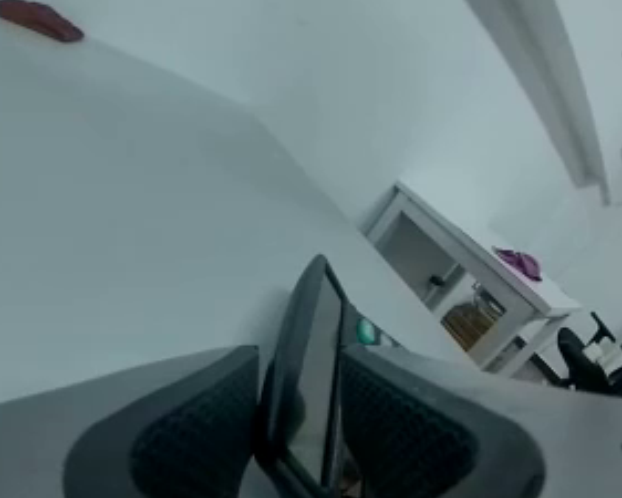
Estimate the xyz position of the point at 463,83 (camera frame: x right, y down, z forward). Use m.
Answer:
(0.440, -0.453, 0.826)

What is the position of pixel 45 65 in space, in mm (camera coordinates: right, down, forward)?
(-294, -193, 268)

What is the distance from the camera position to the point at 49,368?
103 millimetres

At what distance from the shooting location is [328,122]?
2.438ft

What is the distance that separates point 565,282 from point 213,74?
3068mm

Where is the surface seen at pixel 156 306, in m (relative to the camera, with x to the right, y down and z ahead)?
(-0.077, 0.031, 0.159)

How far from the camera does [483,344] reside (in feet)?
2.355

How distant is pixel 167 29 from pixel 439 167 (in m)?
0.872

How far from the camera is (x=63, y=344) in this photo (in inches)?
4.46

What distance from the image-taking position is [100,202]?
187 millimetres

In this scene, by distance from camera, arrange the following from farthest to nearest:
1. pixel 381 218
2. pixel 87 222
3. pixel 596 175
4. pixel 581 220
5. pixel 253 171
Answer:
pixel 581 220
pixel 596 175
pixel 381 218
pixel 253 171
pixel 87 222

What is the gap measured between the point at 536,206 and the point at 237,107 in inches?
65.34

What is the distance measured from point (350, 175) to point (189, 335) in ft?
2.580

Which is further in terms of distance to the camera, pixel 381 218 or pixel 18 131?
pixel 381 218

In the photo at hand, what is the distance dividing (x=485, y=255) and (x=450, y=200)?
48.9 centimetres

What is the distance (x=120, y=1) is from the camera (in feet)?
1.331

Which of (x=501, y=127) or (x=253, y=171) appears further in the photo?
(x=501, y=127)

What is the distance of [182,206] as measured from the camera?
9.46 inches

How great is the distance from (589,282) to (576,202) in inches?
34.09

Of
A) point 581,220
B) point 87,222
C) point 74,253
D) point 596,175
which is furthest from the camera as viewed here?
point 581,220

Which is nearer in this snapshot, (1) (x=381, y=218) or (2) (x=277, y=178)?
(2) (x=277, y=178)

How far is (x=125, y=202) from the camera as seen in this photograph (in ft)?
0.663

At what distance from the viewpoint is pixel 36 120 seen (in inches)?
7.80
